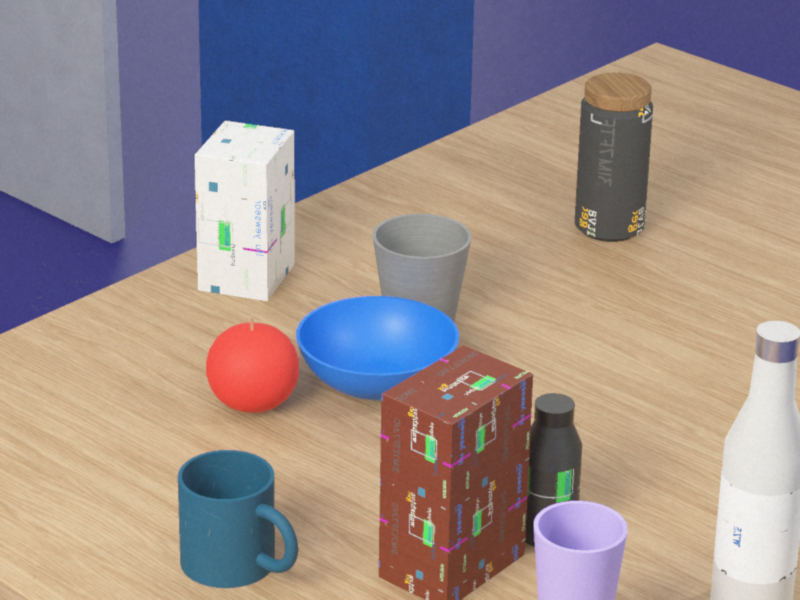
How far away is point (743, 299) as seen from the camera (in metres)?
2.26

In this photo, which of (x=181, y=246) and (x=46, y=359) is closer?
(x=46, y=359)

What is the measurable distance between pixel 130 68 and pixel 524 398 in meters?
3.19

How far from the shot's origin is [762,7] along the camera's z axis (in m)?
5.24

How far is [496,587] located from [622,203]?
583 mm

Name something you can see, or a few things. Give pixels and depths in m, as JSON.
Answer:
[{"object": "box", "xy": [454, 474], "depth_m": 1.772}]

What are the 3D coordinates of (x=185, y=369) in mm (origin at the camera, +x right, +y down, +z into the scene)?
(-183, 59, 2129)

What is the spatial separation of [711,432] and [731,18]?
3.23m

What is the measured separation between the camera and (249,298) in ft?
7.36

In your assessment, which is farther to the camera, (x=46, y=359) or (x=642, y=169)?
(x=642, y=169)

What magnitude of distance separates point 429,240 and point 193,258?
240 mm

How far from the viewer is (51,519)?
6.303 feet

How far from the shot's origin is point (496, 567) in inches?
73.26

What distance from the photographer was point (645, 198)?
235.0 cm

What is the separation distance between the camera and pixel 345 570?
73.51 inches

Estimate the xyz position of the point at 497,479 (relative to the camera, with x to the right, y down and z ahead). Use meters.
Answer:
(0.071, 0.131, 1.821)

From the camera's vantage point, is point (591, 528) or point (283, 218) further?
point (283, 218)

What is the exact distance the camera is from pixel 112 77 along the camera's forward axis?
161.02 inches
